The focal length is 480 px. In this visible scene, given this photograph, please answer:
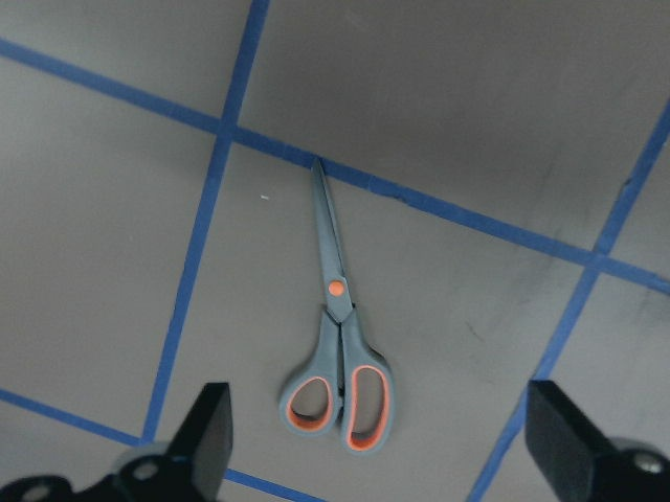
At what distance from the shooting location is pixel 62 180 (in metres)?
0.306

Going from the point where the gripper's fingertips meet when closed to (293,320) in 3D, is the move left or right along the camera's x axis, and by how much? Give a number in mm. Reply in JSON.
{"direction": "left", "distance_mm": 41}

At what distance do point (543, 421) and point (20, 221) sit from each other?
1.079 ft

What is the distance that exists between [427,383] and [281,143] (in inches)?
6.99

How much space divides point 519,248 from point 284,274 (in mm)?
144

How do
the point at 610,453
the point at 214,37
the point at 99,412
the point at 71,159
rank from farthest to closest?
the point at 99,412, the point at 71,159, the point at 214,37, the point at 610,453

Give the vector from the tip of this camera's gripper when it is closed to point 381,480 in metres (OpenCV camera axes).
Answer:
(0.018, 0.104, 0.179)

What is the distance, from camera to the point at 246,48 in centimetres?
27.7

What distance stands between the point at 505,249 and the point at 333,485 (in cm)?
20.6

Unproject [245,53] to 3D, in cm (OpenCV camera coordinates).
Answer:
(-5.4, -11.3, 27.8)

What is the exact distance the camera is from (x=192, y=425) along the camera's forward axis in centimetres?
12.0

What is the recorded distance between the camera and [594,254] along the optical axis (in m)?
0.285

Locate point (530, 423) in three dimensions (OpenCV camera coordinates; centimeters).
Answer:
(5.7, 5.2, 14.4)

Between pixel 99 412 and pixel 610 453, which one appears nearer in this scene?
pixel 610 453

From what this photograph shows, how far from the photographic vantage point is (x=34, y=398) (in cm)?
34.9

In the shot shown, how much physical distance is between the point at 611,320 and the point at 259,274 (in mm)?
218

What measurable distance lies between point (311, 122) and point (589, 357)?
8.76 inches

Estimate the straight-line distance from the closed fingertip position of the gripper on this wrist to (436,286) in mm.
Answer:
148

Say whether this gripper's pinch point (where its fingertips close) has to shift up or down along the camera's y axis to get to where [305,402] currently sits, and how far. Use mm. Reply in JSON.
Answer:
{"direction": "down", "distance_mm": 45}

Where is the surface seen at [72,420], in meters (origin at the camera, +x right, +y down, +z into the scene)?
(-0.194, 0.125, 0.351)

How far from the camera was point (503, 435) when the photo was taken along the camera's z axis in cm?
32.2

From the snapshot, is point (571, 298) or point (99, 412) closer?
point (571, 298)

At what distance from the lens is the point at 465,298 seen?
29.7 centimetres

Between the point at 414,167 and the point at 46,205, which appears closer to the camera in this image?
the point at 414,167

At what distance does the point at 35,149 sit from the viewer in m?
0.303

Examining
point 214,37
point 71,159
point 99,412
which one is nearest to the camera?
point 214,37

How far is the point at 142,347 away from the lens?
32.8 cm
